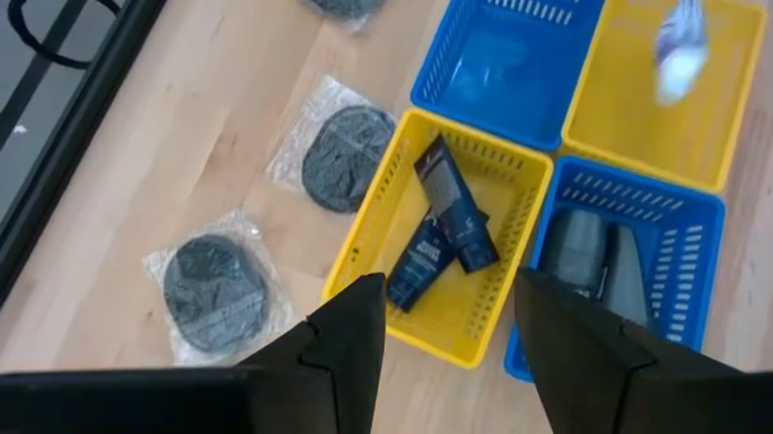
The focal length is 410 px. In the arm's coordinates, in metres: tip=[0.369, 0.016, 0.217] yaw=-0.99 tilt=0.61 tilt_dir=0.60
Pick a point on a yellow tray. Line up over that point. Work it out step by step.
Yellow tray: pixel (447, 326)
Where the gripper would land: (428, 305)
Offset right in the image ~ 0.014 m
Offset up in the image ~ -0.015 m
Image right, in the arm's axes = (cos(yaw), sin(yaw)) = (cos(-0.99), sin(-0.99)) = (0.549, -0.836)
Image up, in the arm's axes = (-sin(yaw), cos(yaw)) = (0.836, 0.549)
Move = offset right * image right + offset up * image up = 0.014 * (0.549, -0.836) + (-0.015) * (0.836, 0.549) = (-0.005, -0.020) m
Goal = tip + move = (0.369, 0.016) + (-0.005, -0.020) = (0.364, -0.004) m
Length of the move = sqrt((-0.005)**2 + (-0.020)**2) = 0.021 m
Lined up before moving (within 0.02 m)? 0.021 >= 0.02, so no
